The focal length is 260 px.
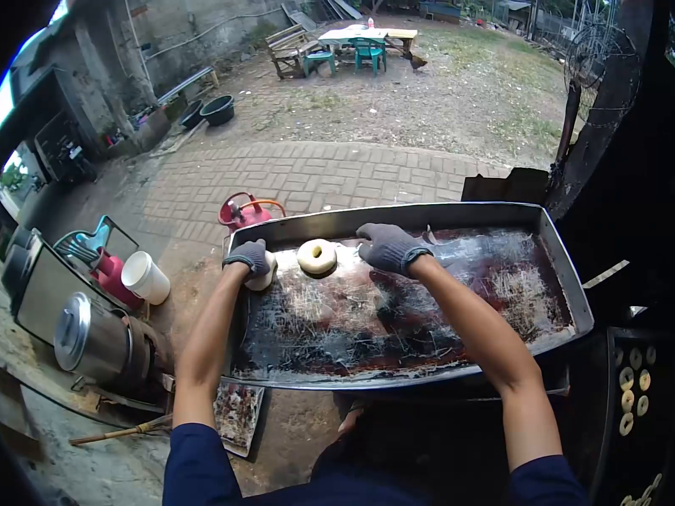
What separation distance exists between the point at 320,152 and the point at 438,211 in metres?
2.11

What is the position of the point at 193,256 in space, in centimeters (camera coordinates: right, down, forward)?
(-120.8, 2.0, 192.9)

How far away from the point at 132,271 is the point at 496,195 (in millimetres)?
2159

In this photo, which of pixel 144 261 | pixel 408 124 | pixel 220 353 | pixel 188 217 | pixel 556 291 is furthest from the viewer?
pixel 408 124

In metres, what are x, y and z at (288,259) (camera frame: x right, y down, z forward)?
(-0.116, 0.016, 0.612)

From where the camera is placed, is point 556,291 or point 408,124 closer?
point 556,291

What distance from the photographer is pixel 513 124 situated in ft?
8.12

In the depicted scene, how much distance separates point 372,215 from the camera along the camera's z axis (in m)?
0.61

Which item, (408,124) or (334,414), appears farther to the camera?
(408,124)

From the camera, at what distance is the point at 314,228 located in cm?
61.0

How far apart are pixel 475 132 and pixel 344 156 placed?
5.140ft

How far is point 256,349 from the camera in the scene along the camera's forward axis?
19.70 inches

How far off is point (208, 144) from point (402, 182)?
268.4 cm

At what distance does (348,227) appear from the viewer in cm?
61.2

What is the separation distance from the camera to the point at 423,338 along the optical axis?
46.2cm

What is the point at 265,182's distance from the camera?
2269 mm

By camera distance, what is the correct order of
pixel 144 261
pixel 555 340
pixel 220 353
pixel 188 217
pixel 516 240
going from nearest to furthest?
pixel 220 353 < pixel 555 340 < pixel 516 240 < pixel 144 261 < pixel 188 217

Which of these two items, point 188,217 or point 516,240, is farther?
point 188,217

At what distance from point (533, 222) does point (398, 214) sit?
381mm

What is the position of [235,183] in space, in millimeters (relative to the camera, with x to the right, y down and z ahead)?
(-1049, -708, 2449)

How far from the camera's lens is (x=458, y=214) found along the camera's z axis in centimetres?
58.0

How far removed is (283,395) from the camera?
129.6cm

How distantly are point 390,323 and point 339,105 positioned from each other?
3.32 metres
